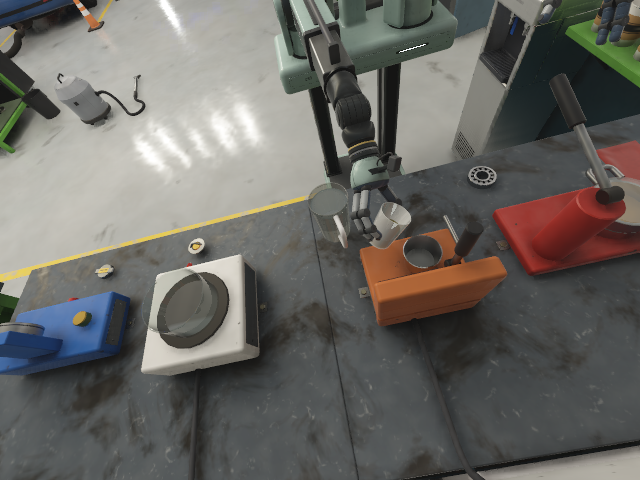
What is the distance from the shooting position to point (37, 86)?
4027 millimetres

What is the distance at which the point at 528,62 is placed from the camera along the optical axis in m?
1.159

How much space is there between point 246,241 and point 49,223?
2.733 m

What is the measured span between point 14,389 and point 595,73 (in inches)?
93.36

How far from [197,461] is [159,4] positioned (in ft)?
22.315

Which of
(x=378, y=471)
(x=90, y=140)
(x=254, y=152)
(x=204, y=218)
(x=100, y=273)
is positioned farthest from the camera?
(x=90, y=140)

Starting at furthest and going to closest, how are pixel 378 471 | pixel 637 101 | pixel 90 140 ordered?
pixel 90 140
pixel 637 101
pixel 378 471

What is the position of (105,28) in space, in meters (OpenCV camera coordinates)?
(-3.755, -3.702, 4.718)

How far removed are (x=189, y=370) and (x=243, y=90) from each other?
2993mm

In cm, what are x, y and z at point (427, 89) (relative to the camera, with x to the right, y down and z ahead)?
(93.1, -130.3, 233.4)

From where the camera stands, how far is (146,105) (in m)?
3.128

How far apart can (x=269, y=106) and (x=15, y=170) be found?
9.640 feet

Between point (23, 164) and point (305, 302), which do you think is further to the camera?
point (23, 164)

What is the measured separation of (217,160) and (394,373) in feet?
7.686

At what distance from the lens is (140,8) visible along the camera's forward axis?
4.886 m

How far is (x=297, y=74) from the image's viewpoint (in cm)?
90.7

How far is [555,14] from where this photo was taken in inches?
39.95

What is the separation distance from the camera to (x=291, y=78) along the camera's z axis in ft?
2.997

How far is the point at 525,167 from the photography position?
2.506 feet

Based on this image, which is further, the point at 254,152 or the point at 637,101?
the point at 254,152

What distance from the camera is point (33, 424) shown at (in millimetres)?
674

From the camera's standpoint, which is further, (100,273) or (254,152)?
(254,152)

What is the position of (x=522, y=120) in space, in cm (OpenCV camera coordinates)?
(107.4, -63.4, 143.0)
